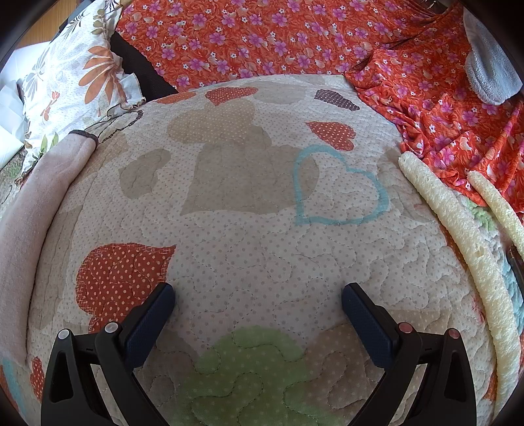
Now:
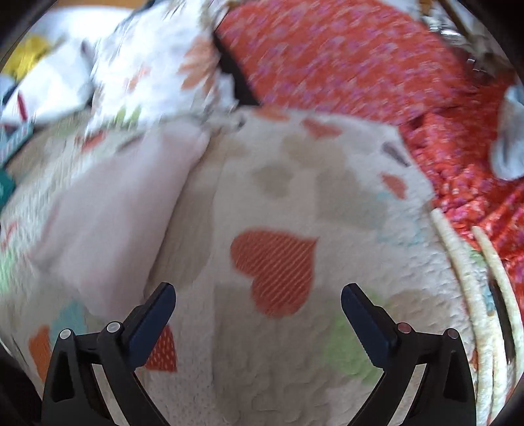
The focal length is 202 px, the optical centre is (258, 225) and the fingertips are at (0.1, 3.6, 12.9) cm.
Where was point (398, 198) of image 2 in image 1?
[340, 149]
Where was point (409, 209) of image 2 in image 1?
[360, 162]
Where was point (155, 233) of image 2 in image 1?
[18, 267]
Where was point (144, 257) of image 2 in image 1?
[11, 293]
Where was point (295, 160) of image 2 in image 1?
[179, 138]
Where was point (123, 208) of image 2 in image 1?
out of view
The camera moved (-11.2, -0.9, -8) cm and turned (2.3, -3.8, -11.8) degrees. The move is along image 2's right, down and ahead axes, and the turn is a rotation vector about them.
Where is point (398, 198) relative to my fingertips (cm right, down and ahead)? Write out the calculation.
Match in image 1: (340, 149)
Lens distortion: too large to triangulate
Estimated depth ≈ 26.0 cm
Right of the camera ≈ 22.1 cm
Down from the camera ≈ -4.3 cm
Offset = (right, down, depth) - fingertips = (22.1, -4.3, 26.0) - (0.1, 3.6, 12.9) = (22.0, -7.9, 13.1) cm
Would closing now pinch that exact spot? no
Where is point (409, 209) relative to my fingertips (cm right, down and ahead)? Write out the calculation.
Match in image 1: (360, 162)
Lens distortion: too large to triangulate
Estimated depth ≈ 24.7 cm
Right of the camera ≈ 23.2 cm
Down from the camera ≈ -2.5 cm
Offset = (right, down, depth) - fingertips = (23.2, -2.5, 24.7) - (0.1, 3.6, 12.9) = (23.1, -6.1, 11.8) cm
Would closing now pinch that exact spot? no
